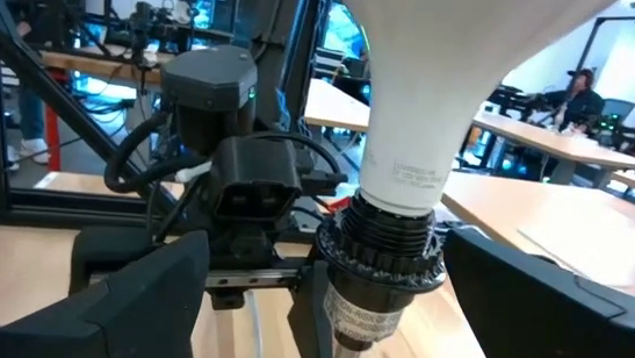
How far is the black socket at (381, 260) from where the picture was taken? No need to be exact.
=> 0.15 m
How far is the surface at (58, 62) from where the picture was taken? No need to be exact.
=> 1.75 m
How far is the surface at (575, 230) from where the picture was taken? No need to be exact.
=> 0.89 m
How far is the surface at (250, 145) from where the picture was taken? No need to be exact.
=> 0.20 m
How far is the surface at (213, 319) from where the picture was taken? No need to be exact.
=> 0.41 m
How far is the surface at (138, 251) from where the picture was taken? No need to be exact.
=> 0.19 m
